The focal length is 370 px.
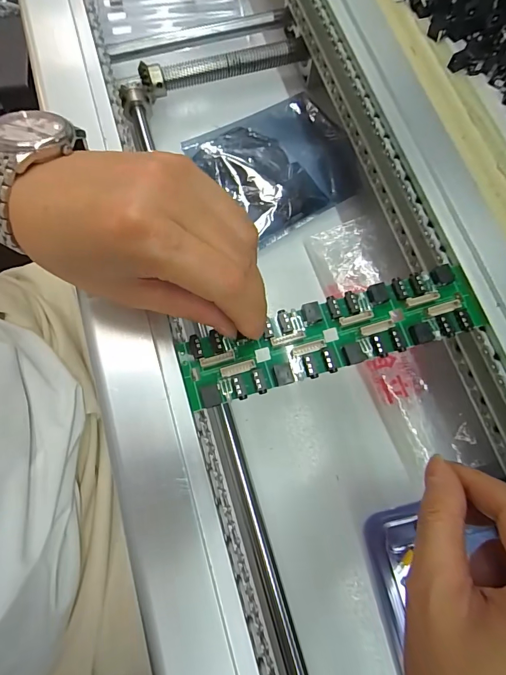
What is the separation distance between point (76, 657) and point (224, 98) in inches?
22.22

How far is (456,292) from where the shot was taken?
0.238 m

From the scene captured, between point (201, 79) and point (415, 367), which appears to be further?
point (201, 79)

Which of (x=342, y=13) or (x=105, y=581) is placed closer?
(x=342, y=13)

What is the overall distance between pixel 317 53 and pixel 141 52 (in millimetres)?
186

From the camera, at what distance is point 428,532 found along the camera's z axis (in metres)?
0.165

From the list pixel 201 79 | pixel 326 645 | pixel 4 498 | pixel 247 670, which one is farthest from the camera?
pixel 201 79

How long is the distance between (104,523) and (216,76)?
1.503 ft

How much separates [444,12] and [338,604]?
472 millimetres

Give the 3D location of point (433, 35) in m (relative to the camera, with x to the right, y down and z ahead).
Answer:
(0.135, -0.226, 0.280)

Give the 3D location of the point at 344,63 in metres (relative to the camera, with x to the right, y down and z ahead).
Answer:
(0.072, -0.216, 0.294)

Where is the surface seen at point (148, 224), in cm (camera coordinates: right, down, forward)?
(-4.1, -4.4, 14.5)

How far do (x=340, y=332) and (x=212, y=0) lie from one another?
1.490 feet

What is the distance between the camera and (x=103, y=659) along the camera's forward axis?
329 millimetres

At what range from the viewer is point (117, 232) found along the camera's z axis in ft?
0.479

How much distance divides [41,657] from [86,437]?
179 millimetres

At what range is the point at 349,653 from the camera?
11.60 inches

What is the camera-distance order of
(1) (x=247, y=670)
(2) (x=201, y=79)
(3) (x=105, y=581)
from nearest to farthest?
(1) (x=247, y=670) → (3) (x=105, y=581) → (2) (x=201, y=79)

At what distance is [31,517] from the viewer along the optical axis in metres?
0.282

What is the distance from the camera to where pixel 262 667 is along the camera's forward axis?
0.185m

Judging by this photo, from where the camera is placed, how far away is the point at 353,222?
34.5cm

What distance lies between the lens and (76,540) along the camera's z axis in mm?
312
